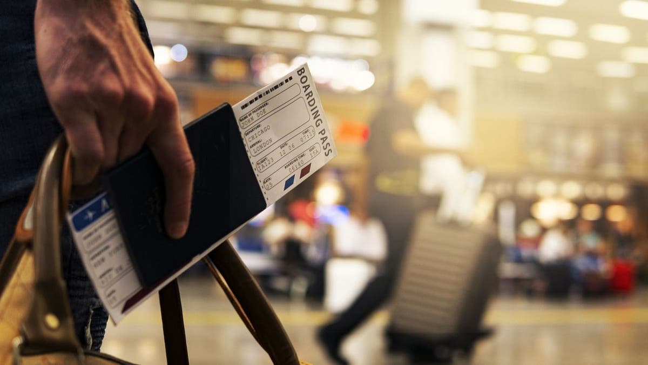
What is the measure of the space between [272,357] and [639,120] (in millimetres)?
20173

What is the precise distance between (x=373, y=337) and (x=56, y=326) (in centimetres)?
547

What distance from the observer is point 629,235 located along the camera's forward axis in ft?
61.0

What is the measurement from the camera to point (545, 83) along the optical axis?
712 inches

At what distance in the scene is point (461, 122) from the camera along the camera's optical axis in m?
9.13

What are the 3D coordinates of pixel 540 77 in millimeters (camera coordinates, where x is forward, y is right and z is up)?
(17984, 5878, 2862)

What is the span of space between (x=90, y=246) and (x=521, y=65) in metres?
17.5

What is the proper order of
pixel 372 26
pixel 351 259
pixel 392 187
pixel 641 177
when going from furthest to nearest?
pixel 641 177
pixel 372 26
pixel 351 259
pixel 392 187

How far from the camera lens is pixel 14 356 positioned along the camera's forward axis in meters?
0.48

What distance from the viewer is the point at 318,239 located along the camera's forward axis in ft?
41.0

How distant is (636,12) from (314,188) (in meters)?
7.87

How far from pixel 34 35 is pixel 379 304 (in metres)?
3.82

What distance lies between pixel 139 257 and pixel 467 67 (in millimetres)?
9001

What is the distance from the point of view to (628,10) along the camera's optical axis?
1227cm

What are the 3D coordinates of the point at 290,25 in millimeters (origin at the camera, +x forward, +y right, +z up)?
(15883, -797, 3772)

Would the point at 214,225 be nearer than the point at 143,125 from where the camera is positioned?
No

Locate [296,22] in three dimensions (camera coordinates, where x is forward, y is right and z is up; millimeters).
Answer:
(15656, -658, 3769)

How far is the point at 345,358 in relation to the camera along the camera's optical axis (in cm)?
412

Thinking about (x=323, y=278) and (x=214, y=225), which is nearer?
(x=214, y=225)

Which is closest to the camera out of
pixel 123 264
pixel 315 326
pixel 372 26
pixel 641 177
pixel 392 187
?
pixel 123 264

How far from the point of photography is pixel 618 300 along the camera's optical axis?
1245 cm

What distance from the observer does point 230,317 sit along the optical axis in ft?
21.8

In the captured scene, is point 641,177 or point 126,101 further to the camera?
point 641,177
